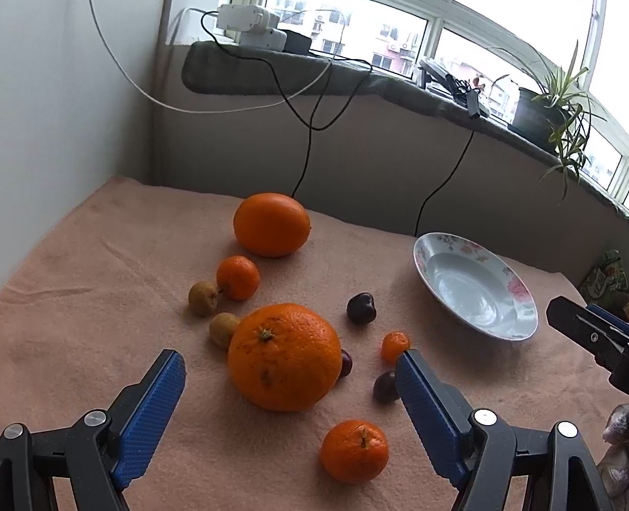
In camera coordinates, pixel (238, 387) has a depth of one hundred seventy-nine millimetres.
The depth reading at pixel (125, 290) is two hundred thirty-five millimetres.
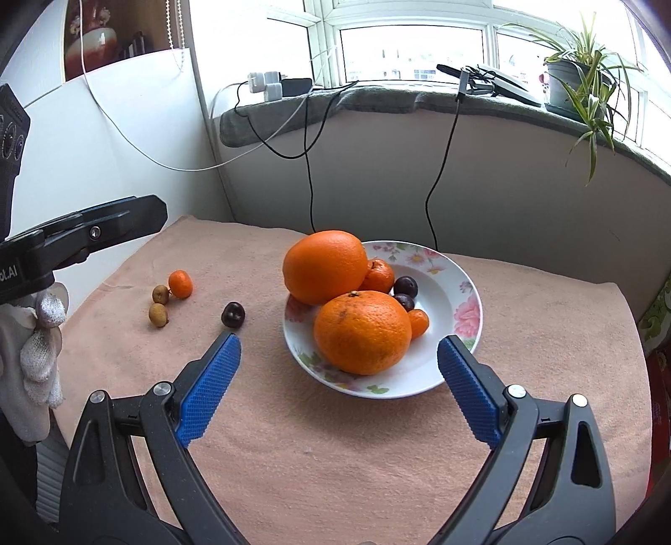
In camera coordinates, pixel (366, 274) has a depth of two hundred thirty-one millimetres.
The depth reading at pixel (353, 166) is four hundred twenty-seven millimetres.
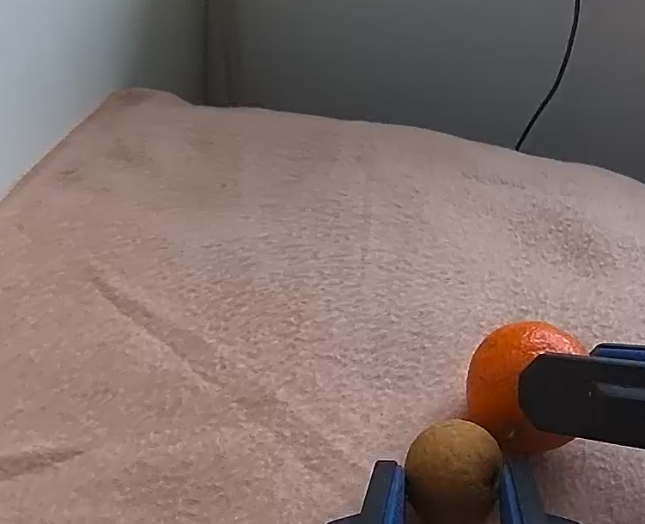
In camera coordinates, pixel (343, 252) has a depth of one hundred ninety-five millimetres.
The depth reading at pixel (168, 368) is one hundred fifty-three millimetres.
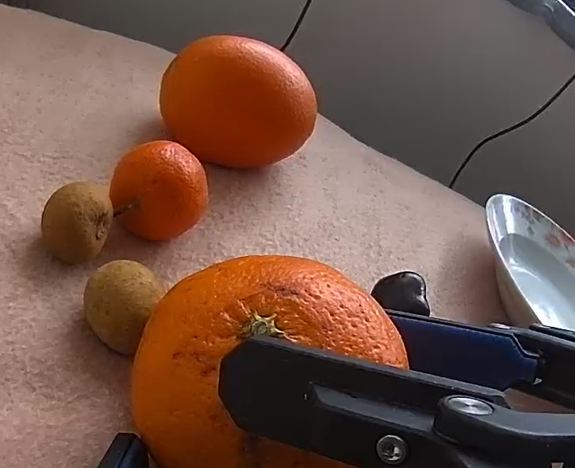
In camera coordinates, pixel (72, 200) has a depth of one hundred forty-seven millimetres.
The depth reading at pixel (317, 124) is three hundred twenty-two millimetres.
